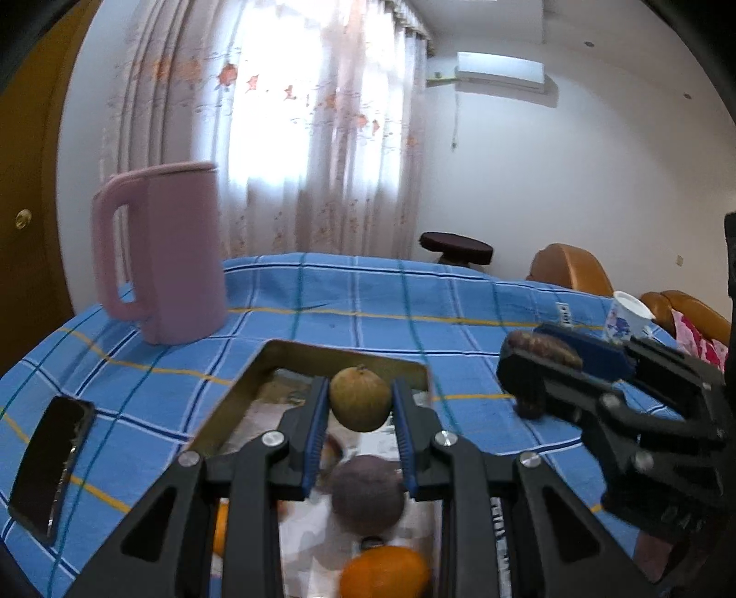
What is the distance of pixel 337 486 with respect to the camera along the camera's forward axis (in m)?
0.132

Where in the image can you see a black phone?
[48,465]

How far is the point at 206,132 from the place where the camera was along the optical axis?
72.2cm

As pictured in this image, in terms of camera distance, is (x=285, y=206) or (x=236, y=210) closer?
(x=236, y=210)

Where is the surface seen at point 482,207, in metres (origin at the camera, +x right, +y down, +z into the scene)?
(1.104, -0.970, 2.239)

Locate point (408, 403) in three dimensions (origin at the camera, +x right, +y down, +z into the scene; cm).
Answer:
(1.8, 3.3, 9.9)

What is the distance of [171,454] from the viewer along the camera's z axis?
160 mm

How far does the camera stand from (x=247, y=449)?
7.0 cm

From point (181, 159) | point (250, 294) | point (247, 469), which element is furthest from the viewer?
point (181, 159)

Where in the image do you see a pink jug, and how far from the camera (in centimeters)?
(161, 257), 25.0 centimeters

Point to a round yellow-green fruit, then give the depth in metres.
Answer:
(361, 398), 0.107 metres

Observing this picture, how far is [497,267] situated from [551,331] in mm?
2553

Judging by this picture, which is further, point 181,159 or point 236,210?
point 236,210

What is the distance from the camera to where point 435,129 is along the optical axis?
83.60 inches

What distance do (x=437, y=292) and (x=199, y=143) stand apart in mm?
916

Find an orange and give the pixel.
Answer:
[384,572]

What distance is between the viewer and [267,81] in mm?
822

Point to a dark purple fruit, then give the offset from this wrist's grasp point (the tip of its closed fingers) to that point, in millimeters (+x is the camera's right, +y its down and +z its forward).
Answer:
(366,498), offset (4, 60, -8)

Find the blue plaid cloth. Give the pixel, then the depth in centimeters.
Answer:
(368, 294), 41.1 centimeters

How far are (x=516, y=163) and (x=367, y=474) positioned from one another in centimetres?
266.4

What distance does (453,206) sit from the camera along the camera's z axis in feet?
7.705

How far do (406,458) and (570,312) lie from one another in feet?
1.694

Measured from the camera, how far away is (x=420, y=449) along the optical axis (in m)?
0.074
